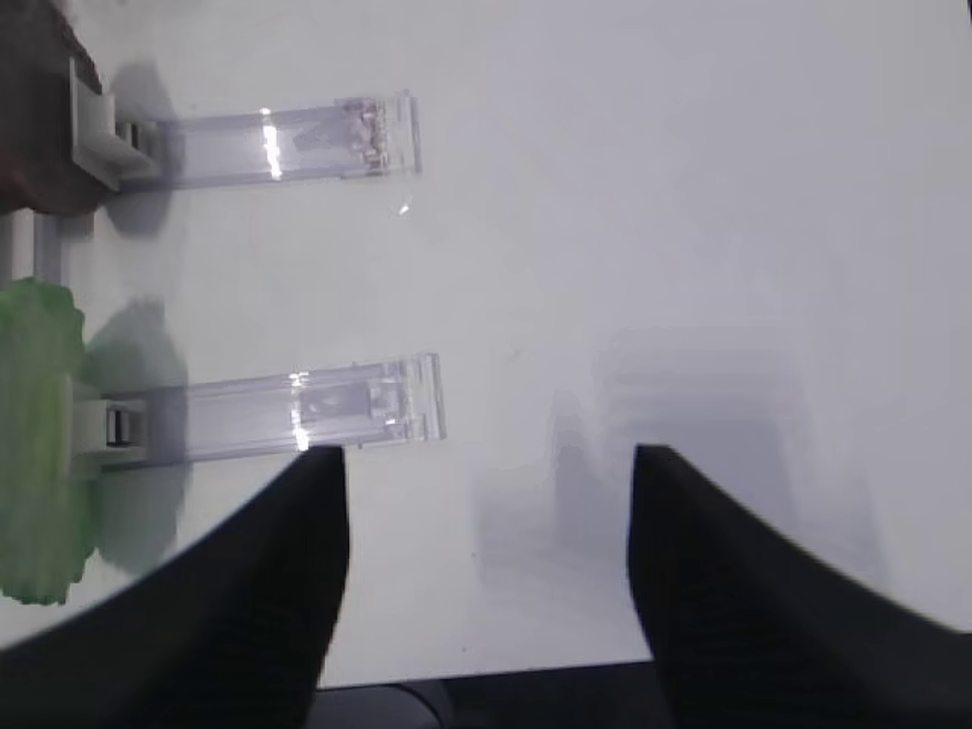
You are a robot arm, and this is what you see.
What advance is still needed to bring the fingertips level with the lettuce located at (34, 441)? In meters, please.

The along-axis distance from the fingertips to the lettuce located at (34, 441) works out to 0.12m.

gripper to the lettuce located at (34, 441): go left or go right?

The lateral correction needed for the lettuce located at (34, 441) is to the left.

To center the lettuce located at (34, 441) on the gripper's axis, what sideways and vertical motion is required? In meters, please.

To line the gripper up with the lettuce located at (34, 441) in its own frame, it should move 0.16m left and 0.06m down.

